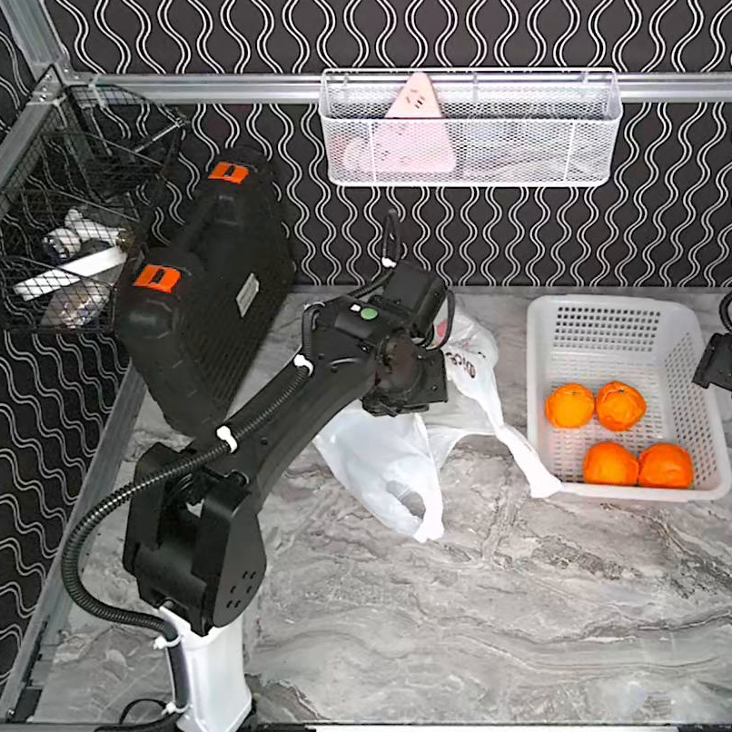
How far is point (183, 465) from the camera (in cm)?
47.8
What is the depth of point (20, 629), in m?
0.89
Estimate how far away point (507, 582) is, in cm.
89.8
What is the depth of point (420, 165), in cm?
91.0
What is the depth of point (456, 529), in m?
0.94
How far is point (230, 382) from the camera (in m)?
1.04
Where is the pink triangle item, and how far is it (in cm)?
(413, 137), 88.0 cm
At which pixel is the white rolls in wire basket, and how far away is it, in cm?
(86, 255), 76.4 cm
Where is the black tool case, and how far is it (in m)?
(196, 319), 0.898 m
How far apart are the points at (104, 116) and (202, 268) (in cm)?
31.2
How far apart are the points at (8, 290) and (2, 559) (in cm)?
34.5
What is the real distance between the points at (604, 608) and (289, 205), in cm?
78.8
